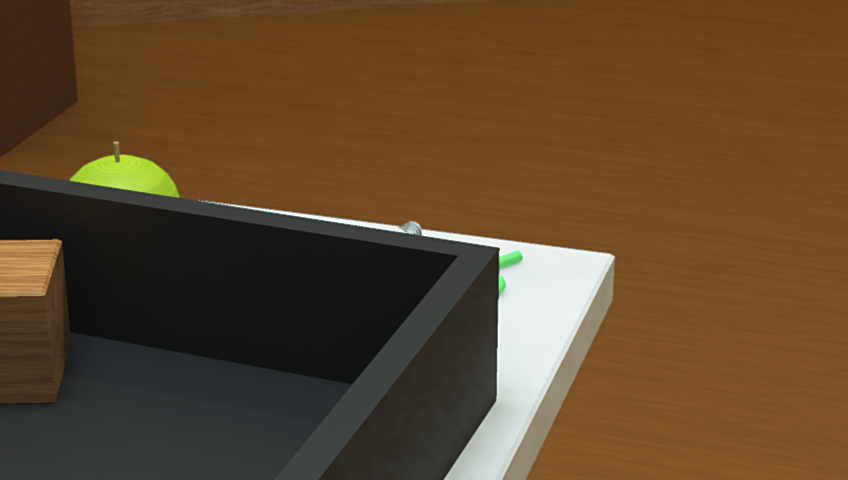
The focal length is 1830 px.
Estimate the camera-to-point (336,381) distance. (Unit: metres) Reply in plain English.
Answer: The distance between the lens and point (336,381) is 0.82 m.
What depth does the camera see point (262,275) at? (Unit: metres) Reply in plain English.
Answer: Point (262,275) has a depth from the camera of 0.81 m.
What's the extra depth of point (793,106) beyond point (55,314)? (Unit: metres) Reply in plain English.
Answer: The front-to-back separation from point (55,314) back to point (793,106) is 2.93 m.
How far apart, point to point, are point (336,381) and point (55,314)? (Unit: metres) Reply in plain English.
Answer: The distance separating point (336,381) and point (55,314) is roughly 0.13 m.
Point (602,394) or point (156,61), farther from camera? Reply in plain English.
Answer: Depth comparison of point (602,394) and point (156,61): the farther is point (156,61).
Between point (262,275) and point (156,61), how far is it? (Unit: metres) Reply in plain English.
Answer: Between point (156,61) and point (262,275), the distance is 3.23 m.
